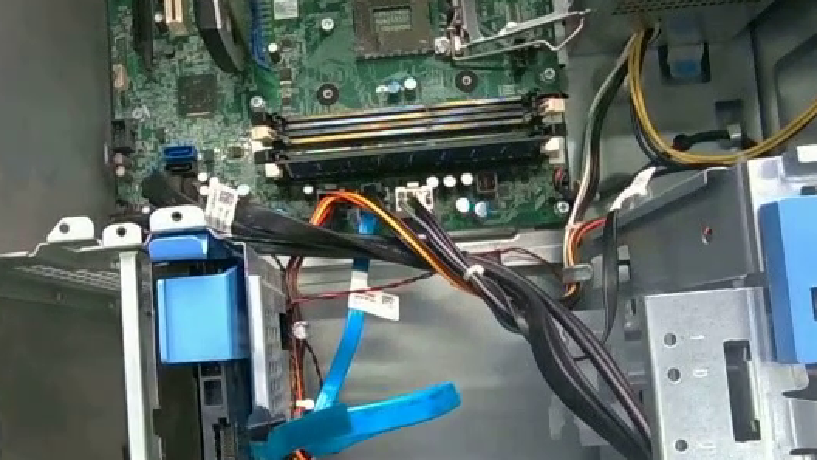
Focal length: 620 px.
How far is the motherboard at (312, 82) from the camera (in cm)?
33.5
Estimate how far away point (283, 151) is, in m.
0.321
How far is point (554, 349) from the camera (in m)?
0.224
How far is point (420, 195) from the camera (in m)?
0.299
